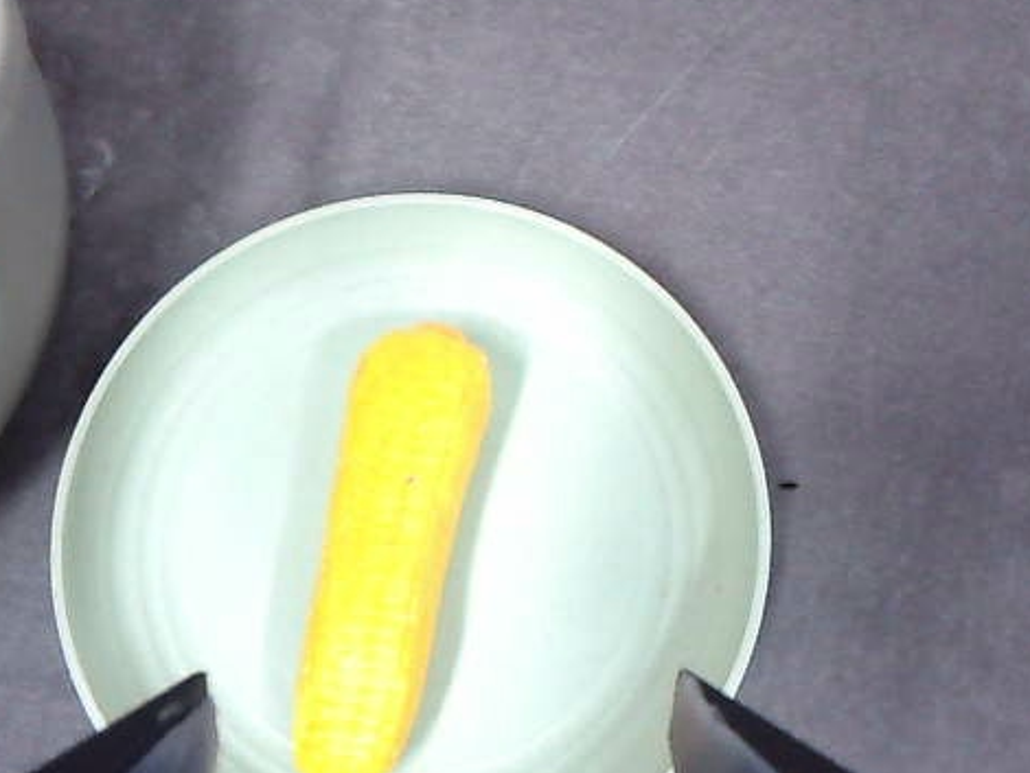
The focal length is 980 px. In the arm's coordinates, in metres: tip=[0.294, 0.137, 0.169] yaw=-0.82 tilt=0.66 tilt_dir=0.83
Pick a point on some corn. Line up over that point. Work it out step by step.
Corn: pixel (419, 395)
Spot straight below the gripper: (473, 753)
Gap right in the picture ≈ -0.013 m
Gap up in the picture ≈ 0.092 m
Picture right, in the arm's axes = (cos(yaw), sin(yaw)) = (cos(-0.82), sin(-0.82)) = (0.682, -0.731)
Picture up, in the arm's axes = (-sin(yaw), cos(yaw)) = (0.731, 0.682)
Move = gap right × picture right + gap up × picture up = -0.013 × (0.682, -0.731) + 0.092 × (0.731, 0.682) = (0.058, 0.072) m
New position = tip + move = (0.294, 0.137) + (0.058, 0.072) = (0.352, 0.209) m
Length of the move = √(0.058² + 0.072²) = 0.092 m
Lined up to begin with (within 0.02 m)? 0.092 ≥ 0.02, so no
